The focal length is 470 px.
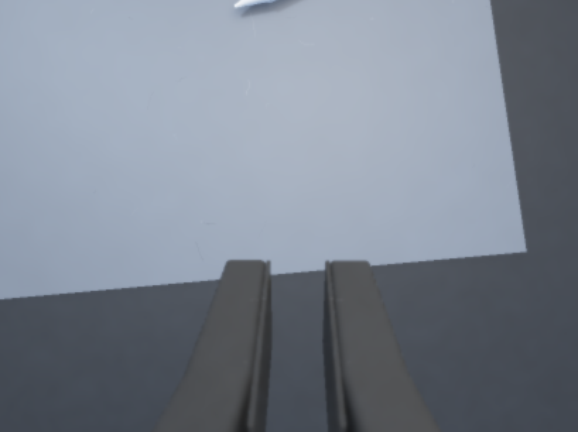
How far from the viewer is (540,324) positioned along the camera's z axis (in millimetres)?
367

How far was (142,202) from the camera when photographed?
355mm

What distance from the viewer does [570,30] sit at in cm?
38.9

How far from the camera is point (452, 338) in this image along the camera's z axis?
1.188ft

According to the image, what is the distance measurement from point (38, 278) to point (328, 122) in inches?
9.60

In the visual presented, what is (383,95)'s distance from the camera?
37.3 cm

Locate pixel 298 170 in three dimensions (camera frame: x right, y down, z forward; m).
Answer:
(0.008, -0.036, 0.364)

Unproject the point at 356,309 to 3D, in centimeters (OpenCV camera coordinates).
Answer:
(1.1, 1.5, 7.8)

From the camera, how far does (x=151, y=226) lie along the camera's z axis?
13.95 inches

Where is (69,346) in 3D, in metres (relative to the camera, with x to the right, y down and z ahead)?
(-0.156, 0.092, 0.346)

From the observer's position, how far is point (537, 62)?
0.384 m

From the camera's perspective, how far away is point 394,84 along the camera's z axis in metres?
0.374

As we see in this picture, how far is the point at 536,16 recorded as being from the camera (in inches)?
15.27
